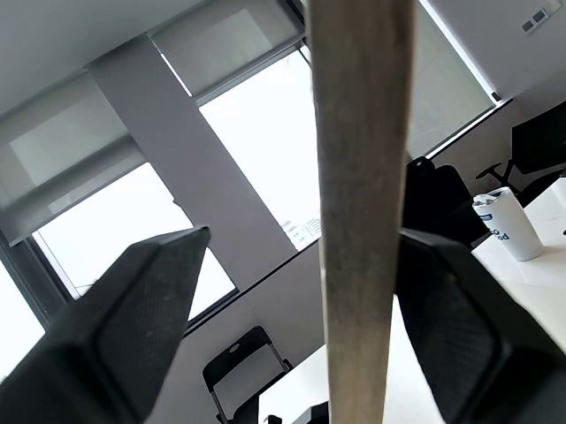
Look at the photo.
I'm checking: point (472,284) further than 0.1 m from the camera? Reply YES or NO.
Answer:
NO
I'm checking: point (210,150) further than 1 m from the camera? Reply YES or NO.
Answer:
YES
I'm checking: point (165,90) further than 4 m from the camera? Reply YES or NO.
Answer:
NO
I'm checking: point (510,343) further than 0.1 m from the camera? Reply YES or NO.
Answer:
NO
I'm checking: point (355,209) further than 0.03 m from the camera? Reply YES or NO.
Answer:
YES
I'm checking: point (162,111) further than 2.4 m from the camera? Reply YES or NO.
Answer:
NO
